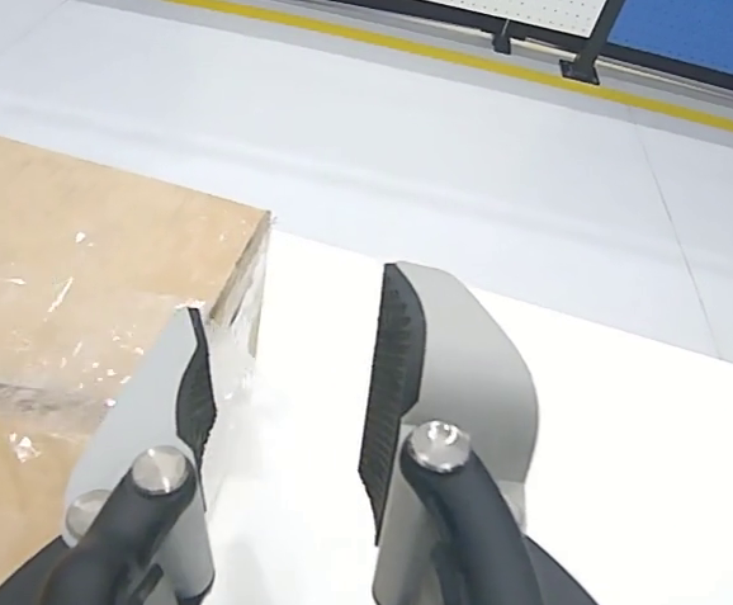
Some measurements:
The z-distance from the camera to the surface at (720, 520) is 16 inches.
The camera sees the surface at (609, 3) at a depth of 82 inches.
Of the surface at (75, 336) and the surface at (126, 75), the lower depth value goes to the surface at (75, 336).
